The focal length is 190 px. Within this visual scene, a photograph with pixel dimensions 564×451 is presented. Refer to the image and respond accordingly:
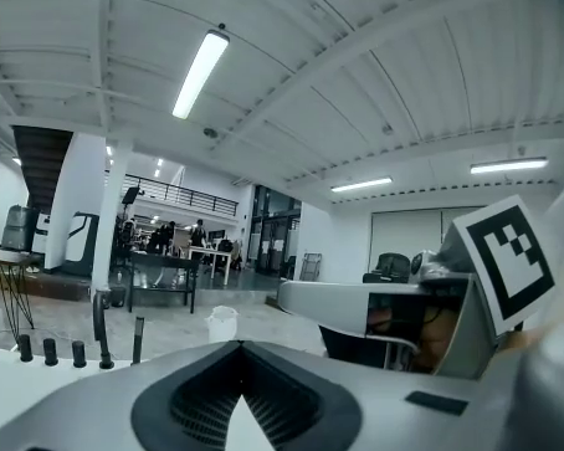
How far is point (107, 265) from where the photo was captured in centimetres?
188.3

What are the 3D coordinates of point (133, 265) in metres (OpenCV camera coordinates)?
(-1.965, 0.501, 1.973)

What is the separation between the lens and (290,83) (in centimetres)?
179.2

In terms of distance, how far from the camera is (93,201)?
297.1cm

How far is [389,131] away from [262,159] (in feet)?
7.081

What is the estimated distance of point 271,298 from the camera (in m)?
3.881

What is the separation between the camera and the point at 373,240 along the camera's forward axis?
16.301 feet

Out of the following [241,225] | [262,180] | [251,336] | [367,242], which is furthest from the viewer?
[241,225]

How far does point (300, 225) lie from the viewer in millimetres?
6244

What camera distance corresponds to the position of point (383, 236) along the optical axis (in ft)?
15.832

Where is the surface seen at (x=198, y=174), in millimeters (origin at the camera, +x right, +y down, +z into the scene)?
(-2578, -1678, 5497)

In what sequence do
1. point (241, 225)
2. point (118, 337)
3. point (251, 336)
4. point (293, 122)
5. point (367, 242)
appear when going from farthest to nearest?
point (241, 225) → point (367, 242) → point (293, 122) → point (251, 336) → point (118, 337)

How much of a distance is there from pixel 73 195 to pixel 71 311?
2.067m

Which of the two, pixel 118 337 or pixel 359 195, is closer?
pixel 118 337

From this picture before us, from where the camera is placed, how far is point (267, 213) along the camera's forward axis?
19.973 feet

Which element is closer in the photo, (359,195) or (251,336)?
(251,336)

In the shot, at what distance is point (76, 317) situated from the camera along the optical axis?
1190mm

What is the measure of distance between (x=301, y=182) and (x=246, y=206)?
243.2cm

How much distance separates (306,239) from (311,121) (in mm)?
4031

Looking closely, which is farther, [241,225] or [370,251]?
[241,225]

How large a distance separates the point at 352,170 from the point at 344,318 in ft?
12.066

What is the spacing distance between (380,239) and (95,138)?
22.903ft

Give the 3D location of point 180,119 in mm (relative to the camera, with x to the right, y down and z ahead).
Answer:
(-1425, -1642, 2396)
